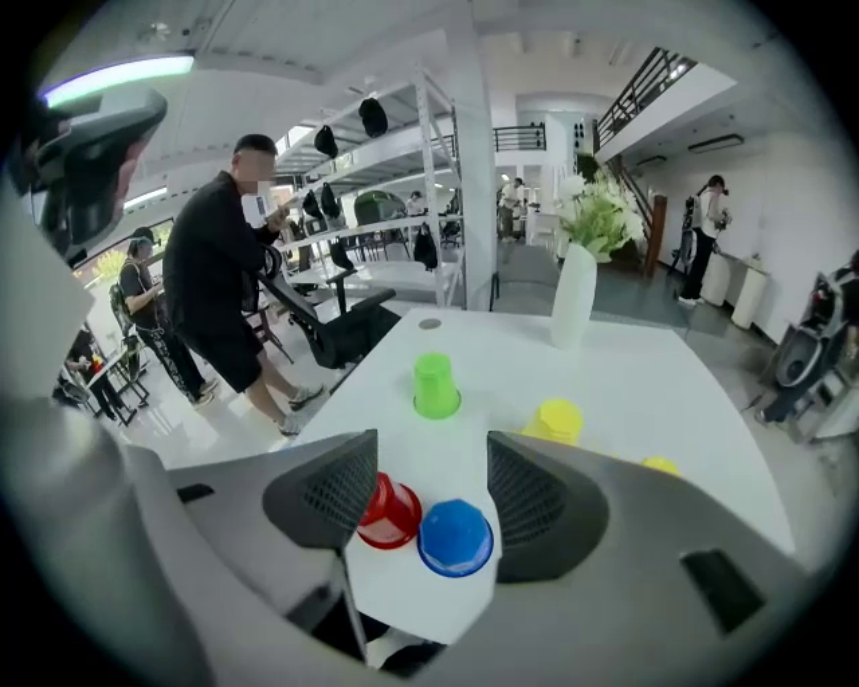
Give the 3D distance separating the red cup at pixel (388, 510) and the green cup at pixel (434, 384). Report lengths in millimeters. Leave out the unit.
153
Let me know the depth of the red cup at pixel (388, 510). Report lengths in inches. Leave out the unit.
5.1
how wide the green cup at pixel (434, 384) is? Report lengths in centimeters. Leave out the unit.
5.9
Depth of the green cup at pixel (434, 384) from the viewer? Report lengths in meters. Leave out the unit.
0.258
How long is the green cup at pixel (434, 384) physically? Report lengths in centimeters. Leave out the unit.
9.7
